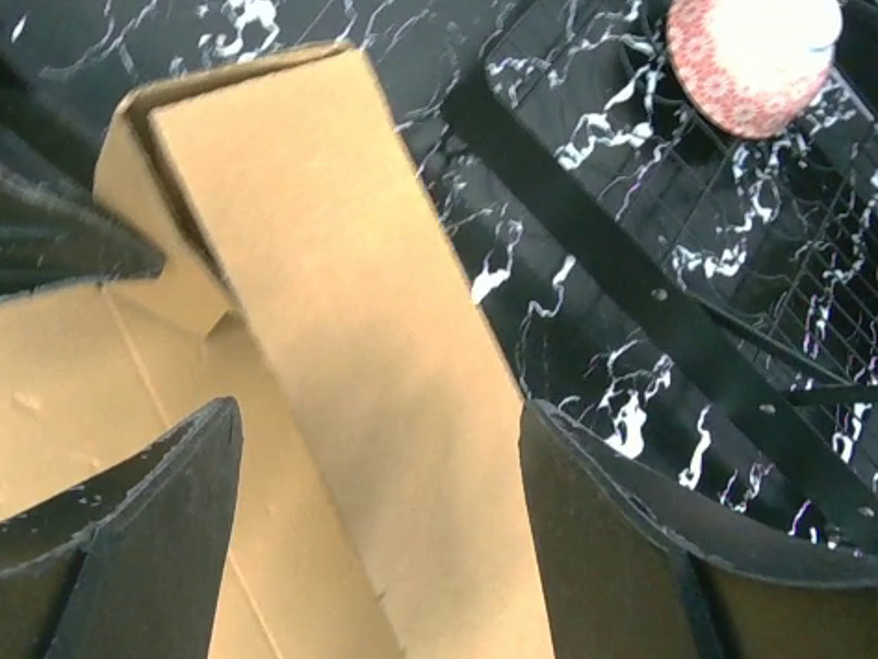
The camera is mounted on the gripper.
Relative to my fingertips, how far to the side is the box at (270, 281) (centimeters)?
left: 2.6 cm
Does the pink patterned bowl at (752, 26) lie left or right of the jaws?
right
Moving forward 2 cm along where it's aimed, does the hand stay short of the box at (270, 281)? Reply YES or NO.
YES
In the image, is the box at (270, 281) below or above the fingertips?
above
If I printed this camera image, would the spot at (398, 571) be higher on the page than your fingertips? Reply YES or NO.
NO
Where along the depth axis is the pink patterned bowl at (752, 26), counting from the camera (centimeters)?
43.4 cm
